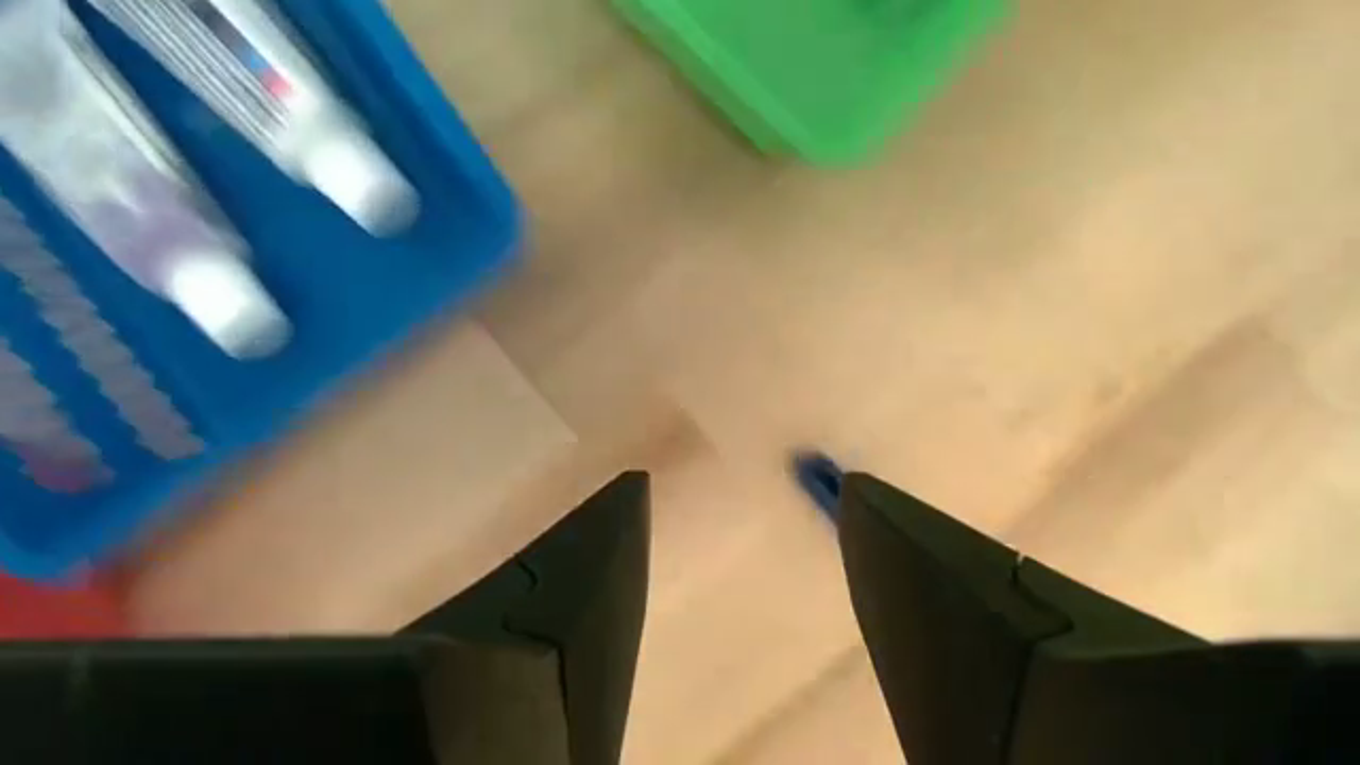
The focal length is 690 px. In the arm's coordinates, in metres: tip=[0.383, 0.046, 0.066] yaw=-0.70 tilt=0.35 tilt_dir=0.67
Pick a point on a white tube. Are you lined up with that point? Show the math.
White tube: pixel (224, 41)
Spot straight below the gripper: (704, 460)
Error right in the image ≈ -0.108 m
Error up in the image ≈ 0.094 m
Image right, in the arm's axes = (cos(yaw), sin(yaw)) = (cos(-0.70), sin(-0.70)) = (0.765, -0.644)
Image up, in the arm's axes = (-sin(yaw), cos(yaw)) = (0.644, 0.765)
Move = error right · image right + error up · image up = -0.108 · (0.765, -0.644) + 0.094 · (0.644, 0.765) = (-0.022, 0.141) m
Goal = tip + move = (0.383, 0.046) + (-0.022, 0.141) = (0.361, 0.187) m
Distance to move = √((-0.022)² + 0.141²) = 0.143 m
Lined up (within 0.02 m)? 0.143 ≥ 0.02, so no
